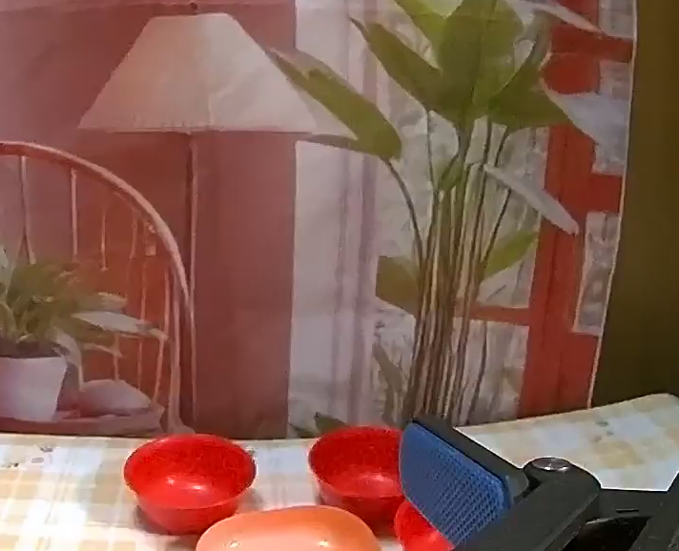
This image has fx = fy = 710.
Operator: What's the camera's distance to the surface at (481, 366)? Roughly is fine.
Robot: It's 81 centimetres away.
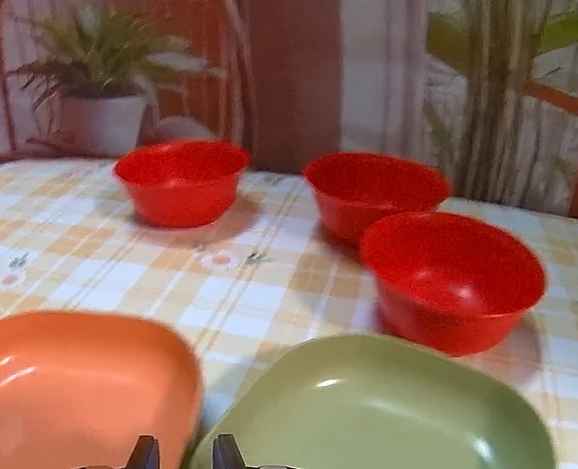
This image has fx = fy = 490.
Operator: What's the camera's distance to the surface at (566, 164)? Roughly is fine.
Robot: It's 52 centimetres away.
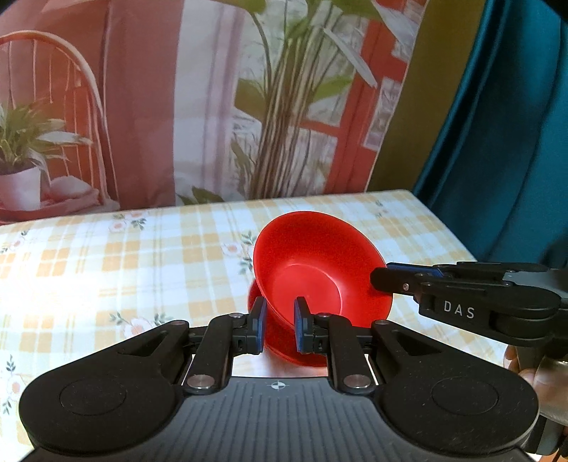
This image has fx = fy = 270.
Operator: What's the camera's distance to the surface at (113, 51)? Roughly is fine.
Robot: It's 23 centimetres away.
